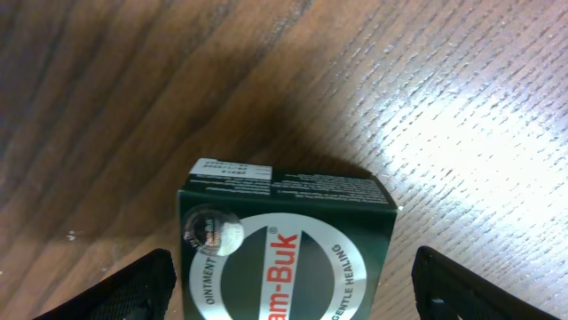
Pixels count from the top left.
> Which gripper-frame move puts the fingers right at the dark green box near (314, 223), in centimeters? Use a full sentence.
In the end effector's own frame, reaching the dark green box takes a move of 0.9 centimeters right, 1.9 centimeters up and 0.4 centimeters back.
